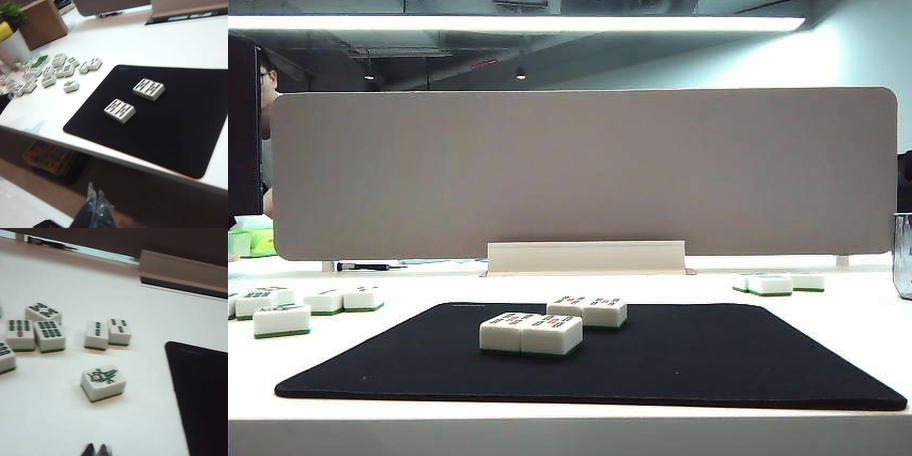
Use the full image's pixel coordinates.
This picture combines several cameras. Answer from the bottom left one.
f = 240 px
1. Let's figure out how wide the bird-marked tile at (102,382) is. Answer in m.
0.049 m.
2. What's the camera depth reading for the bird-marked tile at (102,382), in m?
0.268 m.
